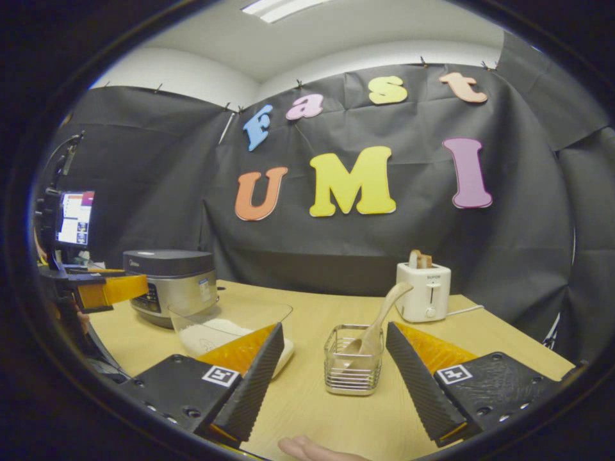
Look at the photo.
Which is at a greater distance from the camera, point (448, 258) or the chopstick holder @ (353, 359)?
Point (448, 258)
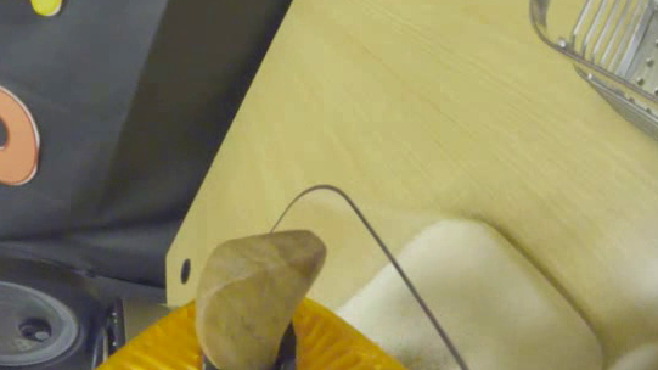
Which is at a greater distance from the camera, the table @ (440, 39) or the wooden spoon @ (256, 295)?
The table
